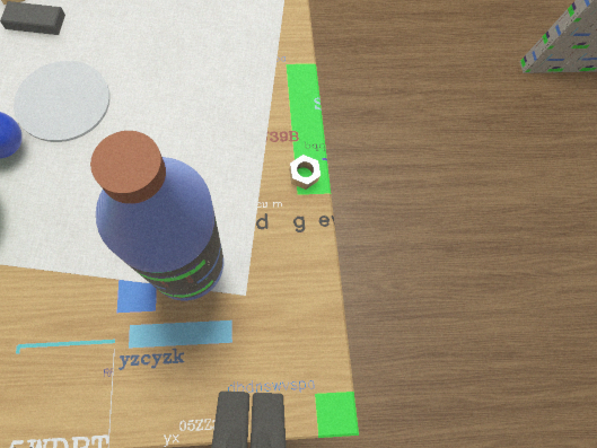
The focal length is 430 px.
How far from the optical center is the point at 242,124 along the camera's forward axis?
0.416 metres

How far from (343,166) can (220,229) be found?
0.826m

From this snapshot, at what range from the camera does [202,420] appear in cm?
33.4

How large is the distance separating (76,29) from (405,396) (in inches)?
37.65

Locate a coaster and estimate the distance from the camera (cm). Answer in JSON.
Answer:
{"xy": [61, 100], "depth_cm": 39.6}

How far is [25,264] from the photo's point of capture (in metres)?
0.350

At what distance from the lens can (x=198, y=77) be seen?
1.399 feet

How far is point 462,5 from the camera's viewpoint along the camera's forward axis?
1.391 m

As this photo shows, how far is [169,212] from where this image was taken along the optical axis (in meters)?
0.207

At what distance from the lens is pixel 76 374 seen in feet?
1.088

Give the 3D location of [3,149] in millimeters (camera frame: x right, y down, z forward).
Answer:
(-260, -66, 353)

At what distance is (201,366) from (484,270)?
947mm

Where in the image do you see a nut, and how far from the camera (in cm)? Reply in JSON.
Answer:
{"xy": [304, 164], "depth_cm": 40.3}

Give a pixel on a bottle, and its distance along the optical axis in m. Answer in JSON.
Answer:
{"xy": [157, 216], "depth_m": 0.203}

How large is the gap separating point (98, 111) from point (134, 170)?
0.268 meters

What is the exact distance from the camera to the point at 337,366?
359mm

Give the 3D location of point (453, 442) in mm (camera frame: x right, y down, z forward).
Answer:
(331, 476, 994)

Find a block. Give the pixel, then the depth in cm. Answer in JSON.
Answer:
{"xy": [33, 18], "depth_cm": 41.0}
